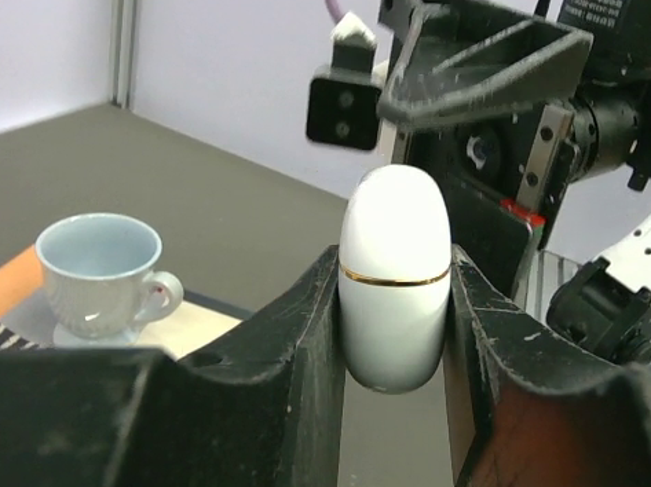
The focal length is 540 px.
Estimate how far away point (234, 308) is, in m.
0.514
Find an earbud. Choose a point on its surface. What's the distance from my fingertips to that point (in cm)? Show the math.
Where the fingertips would meet: pixel (394, 258), depth ≈ 14.9 cm
Earbud: pixel (394, 251), depth ≈ 10.7 cm
Ahead = object depth − fingertip depth = 10.7 − 14.9 = -4.2 cm
Right of the fingertips ≈ 0.0 cm
Down from the fingertips ≈ -0.7 cm
Straight-line distance = √(ahead² + right² + down²) = √((-4.2)² + 0.0² + (-0.7)²) = 4.3 cm
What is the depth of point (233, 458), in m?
0.056
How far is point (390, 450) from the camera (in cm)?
43.6
